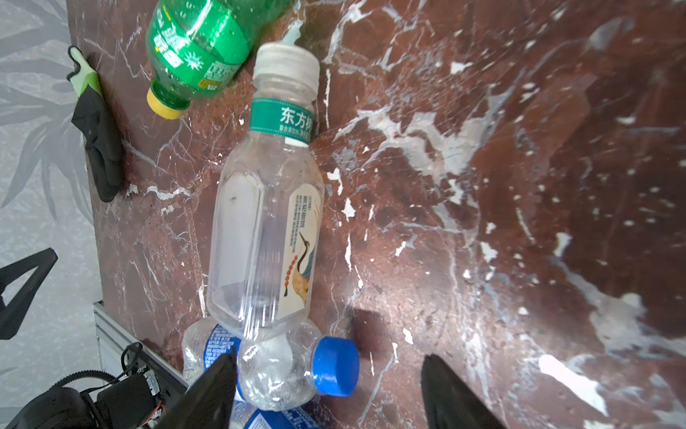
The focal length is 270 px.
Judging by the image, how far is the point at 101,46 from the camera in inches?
15.11

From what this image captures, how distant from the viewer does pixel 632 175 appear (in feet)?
0.362

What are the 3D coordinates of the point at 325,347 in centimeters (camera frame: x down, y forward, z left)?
(7.7, 16.6, 1.2)

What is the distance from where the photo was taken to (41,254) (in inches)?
9.75

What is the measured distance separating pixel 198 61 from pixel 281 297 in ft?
0.527

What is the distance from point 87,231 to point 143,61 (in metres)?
0.440

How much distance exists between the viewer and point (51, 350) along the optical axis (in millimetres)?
510

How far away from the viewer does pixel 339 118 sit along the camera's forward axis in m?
0.176

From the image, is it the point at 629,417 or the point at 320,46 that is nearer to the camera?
the point at 629,417

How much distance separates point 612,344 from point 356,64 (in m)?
0.178

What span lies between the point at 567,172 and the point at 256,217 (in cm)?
14.6

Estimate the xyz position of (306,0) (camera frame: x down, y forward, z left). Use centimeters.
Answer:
(-13.6, 18.0, 2.5)

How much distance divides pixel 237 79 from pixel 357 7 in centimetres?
11.8

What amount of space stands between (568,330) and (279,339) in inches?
5.92

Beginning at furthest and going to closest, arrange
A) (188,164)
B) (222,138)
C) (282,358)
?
(188,164), (222,138), (282,358)

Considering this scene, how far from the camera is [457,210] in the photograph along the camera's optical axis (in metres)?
0.144

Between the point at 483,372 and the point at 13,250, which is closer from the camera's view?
the point at 483,372

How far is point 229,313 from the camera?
0.155 m

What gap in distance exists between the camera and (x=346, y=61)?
16.9cm

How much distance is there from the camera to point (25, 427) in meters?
0.268

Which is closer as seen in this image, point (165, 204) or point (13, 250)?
point (165, 204)

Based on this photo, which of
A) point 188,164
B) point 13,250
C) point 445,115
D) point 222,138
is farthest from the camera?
point 13,250

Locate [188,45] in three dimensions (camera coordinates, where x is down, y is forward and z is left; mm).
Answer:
(-106, 171, 103)
